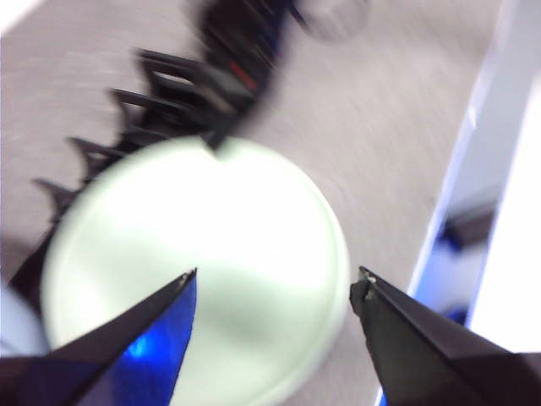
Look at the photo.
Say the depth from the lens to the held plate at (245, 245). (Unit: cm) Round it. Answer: 29
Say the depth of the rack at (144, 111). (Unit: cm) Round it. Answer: 47
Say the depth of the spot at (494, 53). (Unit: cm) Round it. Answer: 47
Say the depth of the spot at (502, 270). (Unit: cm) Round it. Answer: 34
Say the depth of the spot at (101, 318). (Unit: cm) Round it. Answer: 27
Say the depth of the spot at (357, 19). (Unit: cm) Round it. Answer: 54
